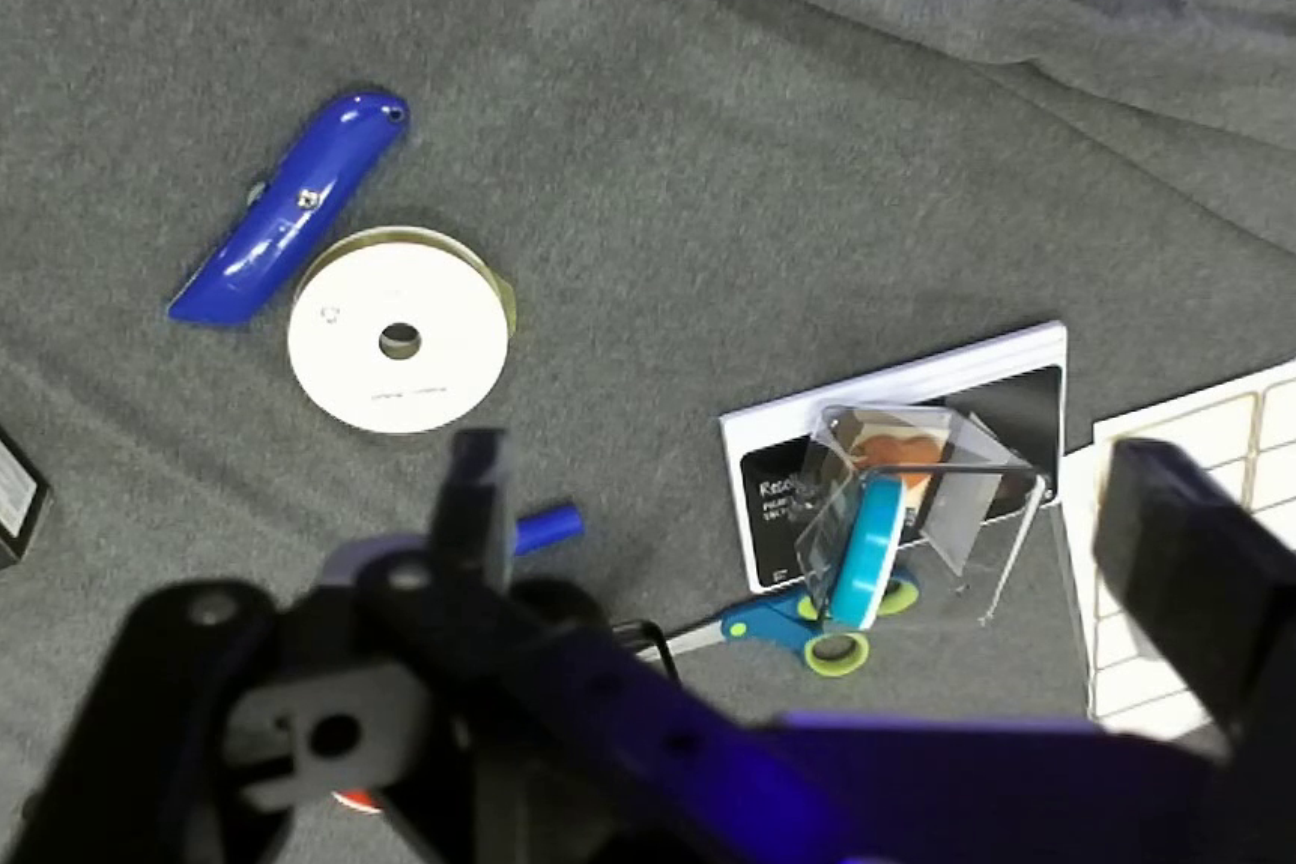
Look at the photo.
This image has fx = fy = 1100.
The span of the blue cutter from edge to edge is 3 cm.
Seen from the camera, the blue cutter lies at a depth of 49 cm.
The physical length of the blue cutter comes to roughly 14 cm.
